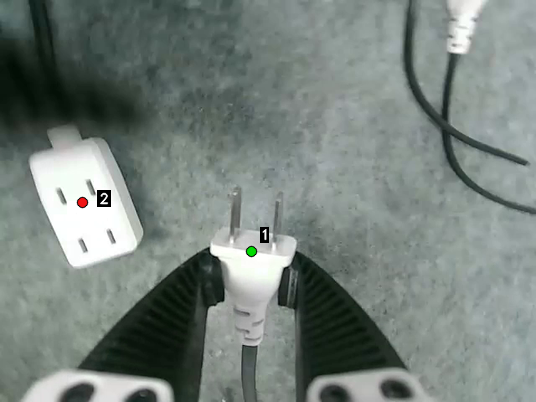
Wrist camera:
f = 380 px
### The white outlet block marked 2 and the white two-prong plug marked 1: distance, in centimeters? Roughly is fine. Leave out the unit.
9

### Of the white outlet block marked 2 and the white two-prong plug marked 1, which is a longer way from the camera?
white outlet block

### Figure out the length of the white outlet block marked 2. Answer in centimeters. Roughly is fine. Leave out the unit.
6

